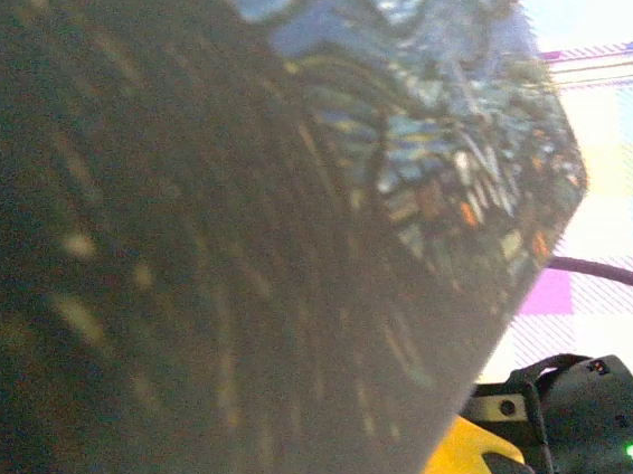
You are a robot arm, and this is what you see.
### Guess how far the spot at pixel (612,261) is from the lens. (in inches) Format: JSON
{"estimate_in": 25.9}

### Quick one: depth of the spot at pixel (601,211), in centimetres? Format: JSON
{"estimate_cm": 67.6}

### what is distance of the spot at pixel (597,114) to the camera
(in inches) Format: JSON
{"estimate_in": 27.8}

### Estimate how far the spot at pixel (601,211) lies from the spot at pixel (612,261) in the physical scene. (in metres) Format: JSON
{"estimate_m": 0.077}

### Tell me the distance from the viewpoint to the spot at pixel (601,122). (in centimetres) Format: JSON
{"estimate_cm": 70.3}

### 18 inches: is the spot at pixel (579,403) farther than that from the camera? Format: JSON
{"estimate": false}

